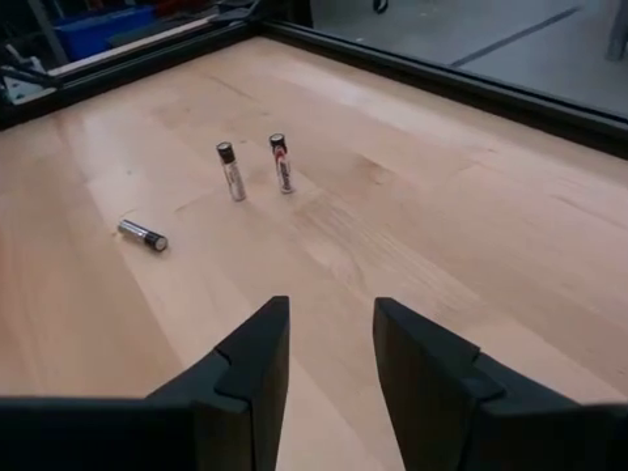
camera range to point (483, 177)	29.0 cm
camera range to point (429, 34)	278.1 cm
camera range to point (325, 431)	17.6 cm
